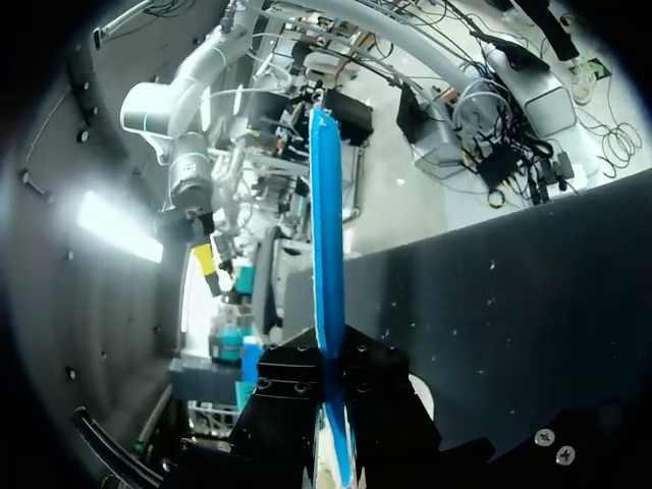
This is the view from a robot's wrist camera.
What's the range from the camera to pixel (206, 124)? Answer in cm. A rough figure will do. Looks like 315 cm.
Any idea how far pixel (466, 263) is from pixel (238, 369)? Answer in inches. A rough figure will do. Roughly 77 in.
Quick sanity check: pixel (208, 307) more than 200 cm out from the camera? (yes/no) Yes.
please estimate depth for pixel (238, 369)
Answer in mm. Close to 1540 mm.
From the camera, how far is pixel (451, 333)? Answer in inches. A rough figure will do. Close to 6 in.
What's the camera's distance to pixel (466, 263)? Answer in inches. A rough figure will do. Approximately 6 in.
